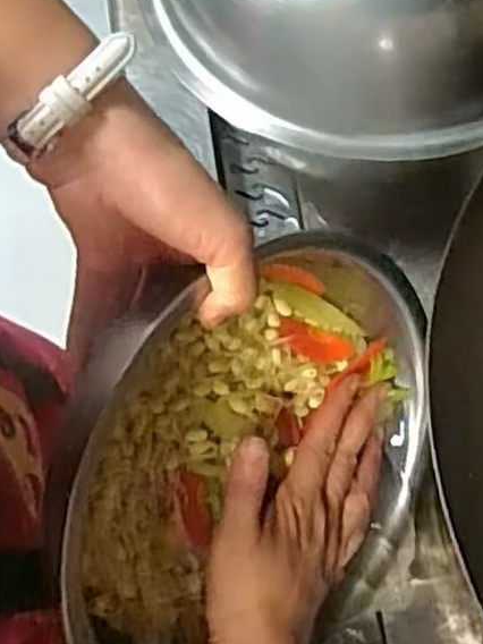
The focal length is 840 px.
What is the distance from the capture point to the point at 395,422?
0.506 m

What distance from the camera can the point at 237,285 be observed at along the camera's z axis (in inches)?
13.83

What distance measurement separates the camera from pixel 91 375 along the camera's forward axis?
39.7 centimetres

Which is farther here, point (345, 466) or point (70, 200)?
point (345, 466)

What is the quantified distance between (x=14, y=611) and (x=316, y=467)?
170 mm

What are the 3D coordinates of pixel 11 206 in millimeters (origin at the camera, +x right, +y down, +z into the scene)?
(-503, -258, 1930)

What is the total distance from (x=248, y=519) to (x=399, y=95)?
0.886 ft

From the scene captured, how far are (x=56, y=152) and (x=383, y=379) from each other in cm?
24.4

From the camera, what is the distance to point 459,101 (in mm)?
516

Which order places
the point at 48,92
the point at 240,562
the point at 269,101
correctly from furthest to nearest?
the point at 269,101, the point at 240,562, the point at 48,92

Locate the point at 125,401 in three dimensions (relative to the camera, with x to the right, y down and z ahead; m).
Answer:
(-0.057, 0.040, 0.440)

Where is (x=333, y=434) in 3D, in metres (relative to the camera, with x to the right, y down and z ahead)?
(0.051, 0.062, 0.467)

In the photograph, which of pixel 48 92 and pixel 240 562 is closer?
pixel 48 92

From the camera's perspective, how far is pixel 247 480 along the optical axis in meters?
0.434

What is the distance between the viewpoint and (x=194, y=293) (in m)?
0.362

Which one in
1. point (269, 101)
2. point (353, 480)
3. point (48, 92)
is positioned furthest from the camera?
point (269, 101)

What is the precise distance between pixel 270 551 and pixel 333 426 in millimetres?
74

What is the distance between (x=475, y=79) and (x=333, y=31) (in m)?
0.098

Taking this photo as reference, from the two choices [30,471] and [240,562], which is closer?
[240,562]

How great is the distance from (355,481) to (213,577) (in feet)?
0.330

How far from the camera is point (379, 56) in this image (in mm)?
495

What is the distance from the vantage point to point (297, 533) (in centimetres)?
44.7

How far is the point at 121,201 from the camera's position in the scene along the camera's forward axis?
338 millimetres
